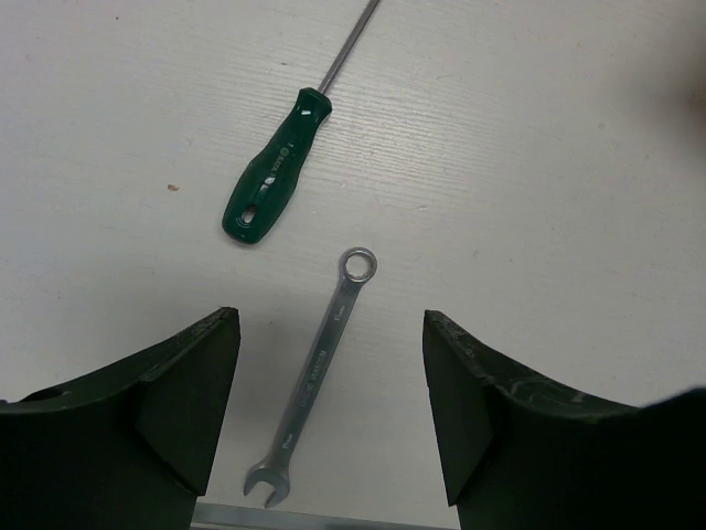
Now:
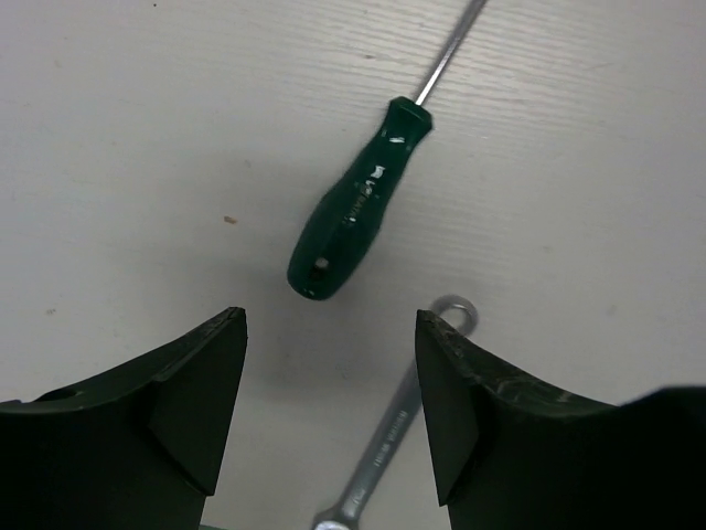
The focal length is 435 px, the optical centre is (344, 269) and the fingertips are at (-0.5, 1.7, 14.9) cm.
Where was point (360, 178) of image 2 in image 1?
[280, 144]
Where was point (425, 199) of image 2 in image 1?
[330, 169]
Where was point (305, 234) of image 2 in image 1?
[237, 188]
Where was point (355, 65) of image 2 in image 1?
[274, 69]
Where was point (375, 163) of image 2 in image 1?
[291, 133]
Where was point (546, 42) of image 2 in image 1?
[407, 59]
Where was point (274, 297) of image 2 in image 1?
[209, 254]
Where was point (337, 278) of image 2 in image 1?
[264, 225]
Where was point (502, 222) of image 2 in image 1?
[389, 188]
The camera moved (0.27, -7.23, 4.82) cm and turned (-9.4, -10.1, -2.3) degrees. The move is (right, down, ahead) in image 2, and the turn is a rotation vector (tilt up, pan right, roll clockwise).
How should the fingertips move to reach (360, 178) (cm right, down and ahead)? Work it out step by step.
In image 1: (280, 144)
Lens distortion: small
Corrected for the turn = (280, 144) rotated by (9.4, 10.1, 2.3) degrees = (363, 63)
Disparity in y = 63 − 178 = -115 px
Pixels from centre = 63 − 269 = -206 px
Depth = (focal length × move down − pixels from centre × move ahead) / disparity = (435 × (-7.23) − (-206) × 4.82) / (-115) = (-3145.05 − (-992.92)) / (-115) = -2152.13 / (-115) = 18.7 cm
Right of the camera = (x − centre x) × depth / focal length = (360 − 344) × 18.7 / 435 = 0.7 cm
Down from the camera = (y − centre y) × depth / focal length = (178 − 269) × 18.7 / 435 = -3.9 cm
From the fingertips = (right, down, depth) − fingertips = (0.7, -3.9, 18.7) − (-0.5, 1.7, 14.9) = (1.2, -5.6, 3.8) cm
Would the fingertips close on that exact spot? no
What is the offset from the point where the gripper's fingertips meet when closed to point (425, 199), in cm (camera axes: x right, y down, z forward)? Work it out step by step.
In image 1: (330, 169)
Lens distortion: small
Corrected for the turn = (330, 169) rotated by (9.4, 10.1, 2.3) degrees = (414, 89)
Disparity in y = 89 − 199 = -110 px
Pixels from centre = 89 − 269 = -180 px
Depth = (focal length × move down − pixels from centre × move ahead) / disparity = (435 × (-7.23) − (-180) × 4.82) / (-110) = (-3145.05 − (-867.6)) / (-110) = -2277.45 / (-110) = 20.7 cm
Right of the camera = (x − centre x) × depth / focal length = (425 − 344) × 20.7 / 435 = 3.9 cm
Down from the camera = (y − centre y) × depth / focal length = (199 − 269) × 20.7 / 435 = -3.3 cm
From the fingertips = (right, down, depth) − fingertips = (3.9, -3.3, 20.7) − (-0.5, 1.7, 14.9) = (4.4, -5.0, 5.8) cm
Would the fingertips close on that exact spot? no
